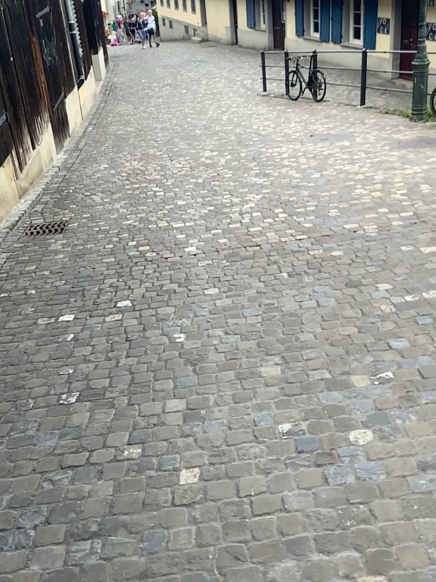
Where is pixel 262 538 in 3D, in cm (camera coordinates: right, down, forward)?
(14, 75, 204)

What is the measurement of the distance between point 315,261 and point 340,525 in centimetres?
244

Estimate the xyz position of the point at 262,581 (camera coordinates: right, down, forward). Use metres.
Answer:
(0.13, 0.82, 1.88)

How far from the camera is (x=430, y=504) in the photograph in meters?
2.08

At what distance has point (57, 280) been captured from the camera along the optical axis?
4.55 metres

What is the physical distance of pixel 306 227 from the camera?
491cm

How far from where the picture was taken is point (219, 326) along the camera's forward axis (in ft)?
11.7

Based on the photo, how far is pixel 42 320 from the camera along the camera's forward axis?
12.9ft

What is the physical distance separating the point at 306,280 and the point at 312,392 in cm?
131

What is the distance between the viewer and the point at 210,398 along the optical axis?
2.89 metres

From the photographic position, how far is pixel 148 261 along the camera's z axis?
4723mm

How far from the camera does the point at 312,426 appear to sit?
258 centimetres

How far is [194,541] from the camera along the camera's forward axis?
2.07 meters

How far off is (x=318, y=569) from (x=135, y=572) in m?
0.54

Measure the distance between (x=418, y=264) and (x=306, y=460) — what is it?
6.68 feet

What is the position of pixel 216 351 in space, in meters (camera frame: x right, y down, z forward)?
(-0.01, 0.30, 3.32)
